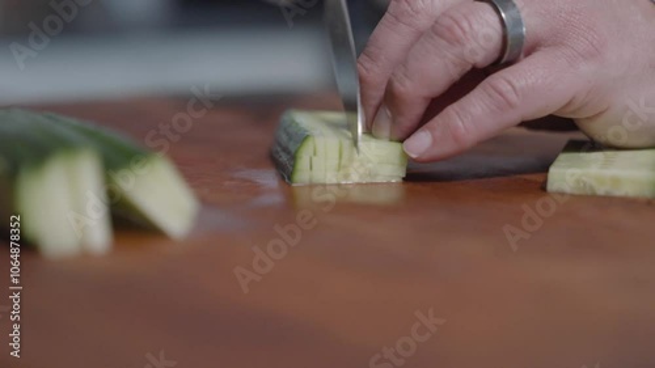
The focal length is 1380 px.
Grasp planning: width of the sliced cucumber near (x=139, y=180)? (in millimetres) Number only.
20
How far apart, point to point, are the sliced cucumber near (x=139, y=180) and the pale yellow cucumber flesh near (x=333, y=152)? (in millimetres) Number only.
85
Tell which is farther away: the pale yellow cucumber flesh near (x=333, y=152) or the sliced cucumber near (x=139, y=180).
pale yellow cucumber flesh
